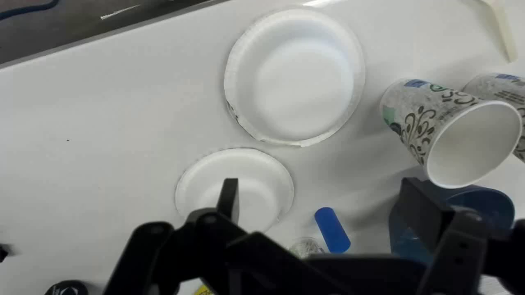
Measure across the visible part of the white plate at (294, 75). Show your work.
Real span ≈ 15.8 cm
Edges: (226, 69), (364, 83)
Apparent span = sqrt((364 - 226)^2 + (83 - 69)^2) = 139 px
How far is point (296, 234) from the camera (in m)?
0.464
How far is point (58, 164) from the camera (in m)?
0.341
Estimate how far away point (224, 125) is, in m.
0.348
